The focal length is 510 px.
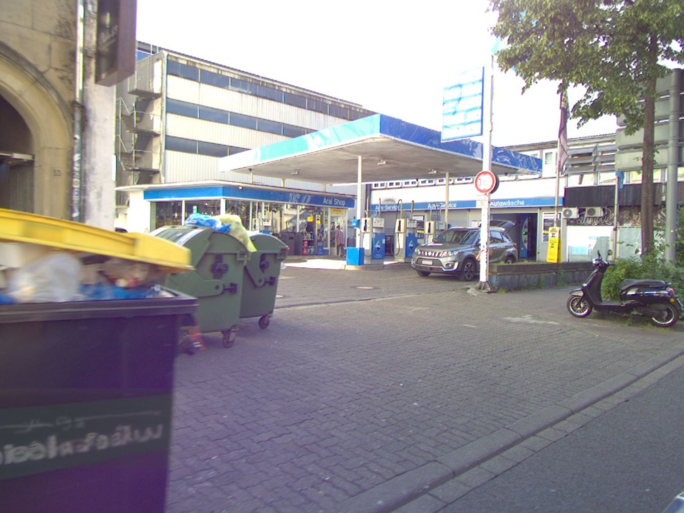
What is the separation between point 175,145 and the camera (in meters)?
28.6

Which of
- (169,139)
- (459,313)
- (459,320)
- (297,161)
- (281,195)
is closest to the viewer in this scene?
(459,320)

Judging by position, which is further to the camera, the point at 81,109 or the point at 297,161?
the point at 297,161

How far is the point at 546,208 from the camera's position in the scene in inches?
1300

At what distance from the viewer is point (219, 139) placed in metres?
30.7

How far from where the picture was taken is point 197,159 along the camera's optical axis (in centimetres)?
2966

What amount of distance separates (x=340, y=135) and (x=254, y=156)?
18.7ft

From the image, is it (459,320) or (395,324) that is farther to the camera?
(459,320)

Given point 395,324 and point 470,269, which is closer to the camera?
point 395,324

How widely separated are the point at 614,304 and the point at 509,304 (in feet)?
6.65

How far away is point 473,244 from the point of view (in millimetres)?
16040

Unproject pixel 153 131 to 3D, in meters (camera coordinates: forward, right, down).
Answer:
(27.83, -10.69, -6.78)

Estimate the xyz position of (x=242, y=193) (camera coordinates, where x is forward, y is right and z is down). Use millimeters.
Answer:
(23122, -4569, -2802)

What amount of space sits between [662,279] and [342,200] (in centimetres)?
1937

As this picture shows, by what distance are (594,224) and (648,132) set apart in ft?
71.1

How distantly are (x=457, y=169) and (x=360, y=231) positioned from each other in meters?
6.85

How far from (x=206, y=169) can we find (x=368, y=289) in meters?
20.5

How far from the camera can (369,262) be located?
19.1 meters

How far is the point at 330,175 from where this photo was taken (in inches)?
1022

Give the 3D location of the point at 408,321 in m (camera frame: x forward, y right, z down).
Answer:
(8.89, 1.11, 1.05)

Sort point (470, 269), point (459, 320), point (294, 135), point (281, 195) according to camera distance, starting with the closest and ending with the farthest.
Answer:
point (459, 320)
point (470, 269)
point (294, 135)
point (281, 195)

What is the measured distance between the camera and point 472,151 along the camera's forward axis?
18678 millimetres

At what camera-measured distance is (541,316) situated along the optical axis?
10.2m
